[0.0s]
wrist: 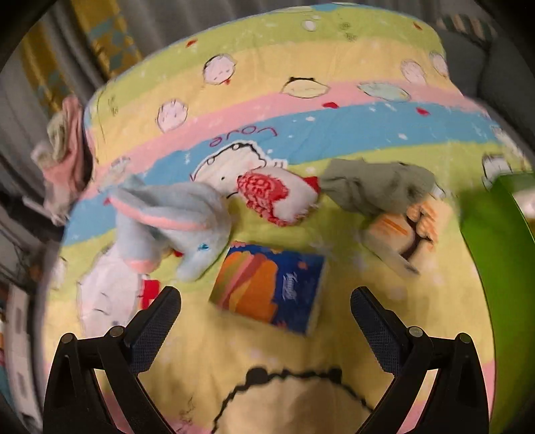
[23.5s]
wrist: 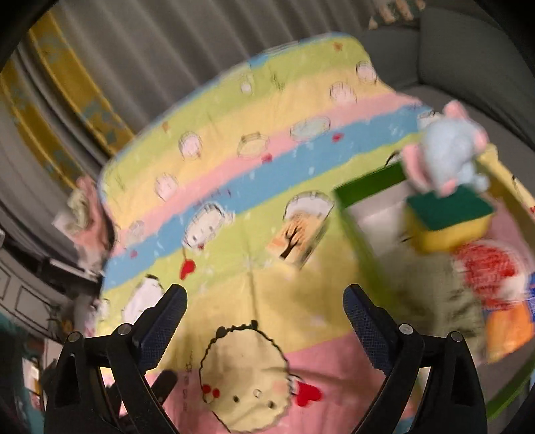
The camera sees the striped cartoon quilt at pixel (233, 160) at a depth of 50.2 cm.
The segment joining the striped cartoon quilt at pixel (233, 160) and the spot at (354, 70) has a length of 44.8 cm.
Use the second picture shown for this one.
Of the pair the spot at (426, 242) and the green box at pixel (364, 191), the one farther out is the green box at pixel (364, 191).
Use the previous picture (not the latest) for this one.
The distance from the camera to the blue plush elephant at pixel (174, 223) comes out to 11.0 cm.
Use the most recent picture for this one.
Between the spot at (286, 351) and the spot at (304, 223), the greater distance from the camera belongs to the spot at (304, 223).
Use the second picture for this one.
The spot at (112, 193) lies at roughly 55.5 cm from the camera.
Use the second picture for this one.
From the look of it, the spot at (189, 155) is 53.1 cm from the camera.
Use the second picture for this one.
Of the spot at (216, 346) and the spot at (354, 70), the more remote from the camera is the spot at (354, 70).
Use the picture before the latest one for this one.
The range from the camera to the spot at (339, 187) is 15.8 cm.
